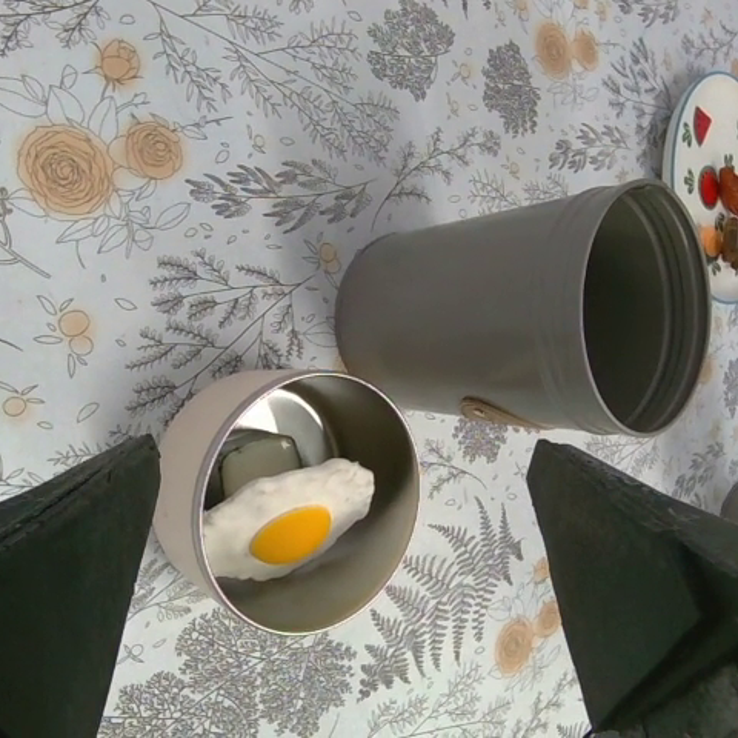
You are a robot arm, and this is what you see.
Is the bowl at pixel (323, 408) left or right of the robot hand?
left
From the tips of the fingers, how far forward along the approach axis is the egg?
about 0.060 m
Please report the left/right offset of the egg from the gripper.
left by 0.026 m
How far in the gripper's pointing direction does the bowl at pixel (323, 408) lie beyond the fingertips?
about 0.128 m
